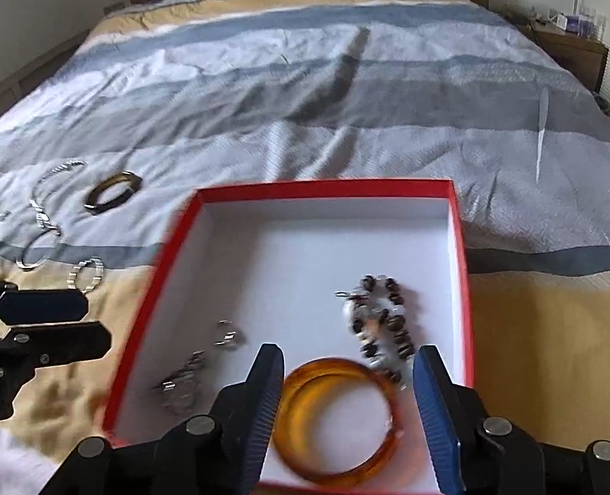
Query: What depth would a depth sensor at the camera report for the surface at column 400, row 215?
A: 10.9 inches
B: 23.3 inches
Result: A
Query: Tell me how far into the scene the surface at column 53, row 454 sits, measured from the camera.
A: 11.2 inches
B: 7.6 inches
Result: B
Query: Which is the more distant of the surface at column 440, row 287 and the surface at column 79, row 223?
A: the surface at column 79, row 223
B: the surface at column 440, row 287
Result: A
